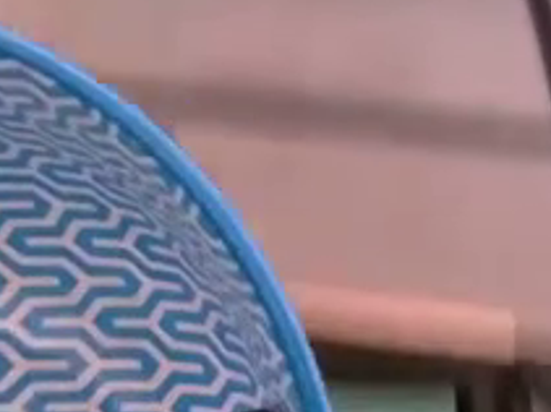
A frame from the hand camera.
Prompt: How much distance separates the camera from the spot at <539, 189>?
Response: 197.5 cm

Prompt: what depth is the spot at <137, 288> at
Response: 13.2 cm

Prompt: how far away is the spot at <223, 282> from the camera in this shot
Response: 11.1 cm

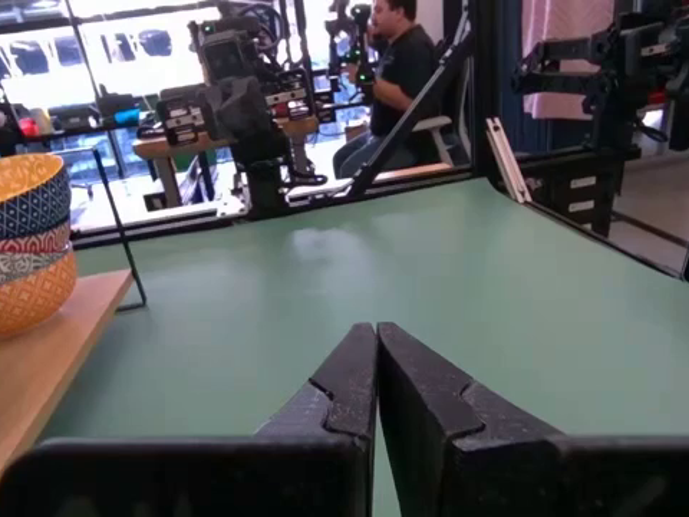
Prompt: How much distance separates the camera from the spot at <15, 117>?
Response: 232.1 cm

Prompt: what depth is the spot at <247, 121> at
Response: 53.8 cm

Prompt: how far away is the spot at <329, 369> from the camera in this shot
Response: 8.0 cm

